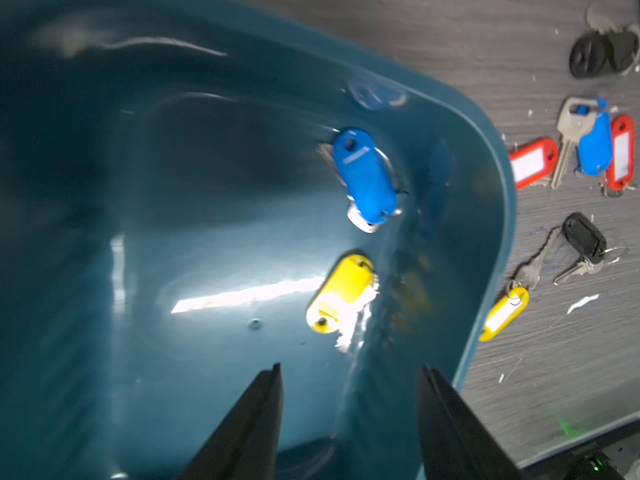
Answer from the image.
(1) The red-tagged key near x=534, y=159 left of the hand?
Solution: No
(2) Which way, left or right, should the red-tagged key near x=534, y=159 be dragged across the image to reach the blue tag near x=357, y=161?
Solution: Left
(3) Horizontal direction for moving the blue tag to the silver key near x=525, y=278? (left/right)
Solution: Right
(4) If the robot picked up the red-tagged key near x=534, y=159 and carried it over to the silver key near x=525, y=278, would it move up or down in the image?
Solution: Down
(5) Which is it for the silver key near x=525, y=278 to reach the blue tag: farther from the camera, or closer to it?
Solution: Closer
